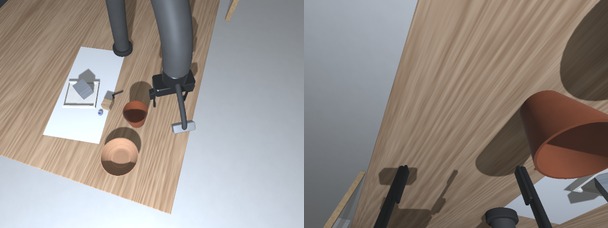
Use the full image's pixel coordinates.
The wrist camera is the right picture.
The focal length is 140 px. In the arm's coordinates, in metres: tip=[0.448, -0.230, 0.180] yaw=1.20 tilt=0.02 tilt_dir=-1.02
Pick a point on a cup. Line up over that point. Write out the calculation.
Cup: at (571, 144)
Where the gripper would land: (461, 107)
Offset right in the image: about 0.140 m
Offset up in the image: about -0.028 m
Image right, in the arm's axes = (cos(yaw), sin(yaw)) = (cos(1.20), sin(1.20)) = (0.362, 0.932)
Image up, in the arm's axes = (-sin(yaw), cos(yaw)) = (-0.932, 0.362)
Move = offset right * image right + offset up * image up = 0.140 * (0.362, 0.932) + (-0.028) * (-0.932, 0.362) = (0.077, 0.120) m
New position = tip + move = (0.448, -0.230) + (0.077, 0.120) = (0.525, -0.110) m
Distance to move = sqrt(0.077^2 + 0.120^2) = 0.143 m
Lined up to begin with (within 0.02 m)? 0.143 >= 0.02, so no
